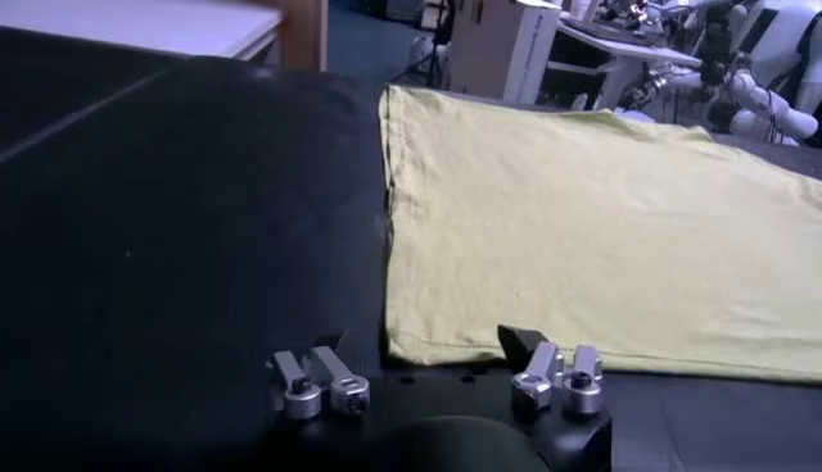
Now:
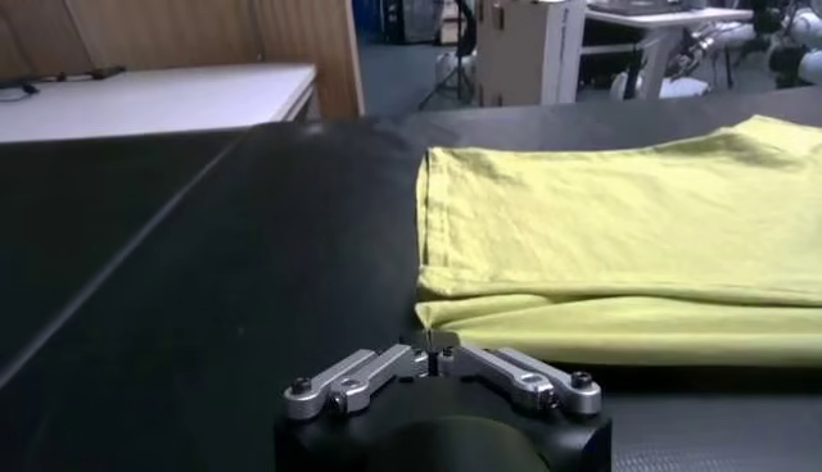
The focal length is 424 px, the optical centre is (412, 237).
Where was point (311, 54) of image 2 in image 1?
[280, 1]
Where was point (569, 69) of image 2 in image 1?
[533, 77]
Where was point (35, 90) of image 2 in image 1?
out of view
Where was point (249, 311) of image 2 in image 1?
[145, 237]
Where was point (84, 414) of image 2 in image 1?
out of view
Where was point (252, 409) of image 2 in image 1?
[122, 335]
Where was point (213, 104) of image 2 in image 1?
[158, 24]
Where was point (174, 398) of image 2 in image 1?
[32, 312]
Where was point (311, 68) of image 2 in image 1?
[276, 14]
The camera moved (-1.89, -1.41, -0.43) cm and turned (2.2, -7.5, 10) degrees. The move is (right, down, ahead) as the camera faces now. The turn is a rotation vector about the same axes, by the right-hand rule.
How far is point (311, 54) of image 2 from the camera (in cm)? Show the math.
Same point in image 1: (280, 1)
Lens distortion: small
Corrected for the turn = (280, 1) rotated by (-2.2, 7.5, -10) degrees = (305, 50)
Disparity in x = 305 − 311 = -6 px, too small to triangulate
Depth by eye ≈ 116.6 cm
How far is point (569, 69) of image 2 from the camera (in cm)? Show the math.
Same point in image 1: (533, 77)
Lens distortion: small
Corrected for the turn = (533, 77) rotated by (-2.2, 7.5, -10) degrees = (563, 65)
Disparity in x = 563 − 569 = -6 px, too small to triangulate
Depth by eye ≈ 123.2 cm
